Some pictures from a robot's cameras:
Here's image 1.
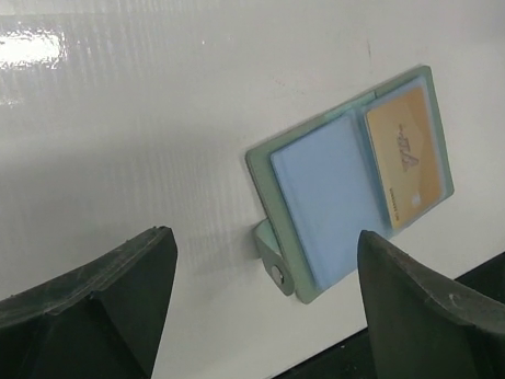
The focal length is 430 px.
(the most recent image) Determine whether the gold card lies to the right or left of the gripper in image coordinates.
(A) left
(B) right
(B) right
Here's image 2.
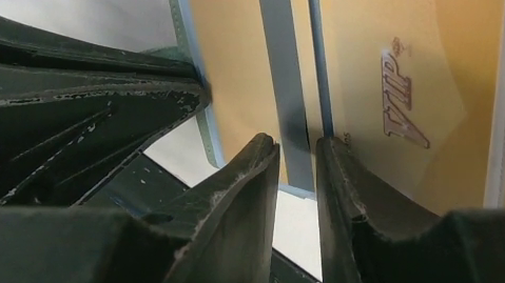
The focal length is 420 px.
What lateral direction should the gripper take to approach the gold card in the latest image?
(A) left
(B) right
(B) right
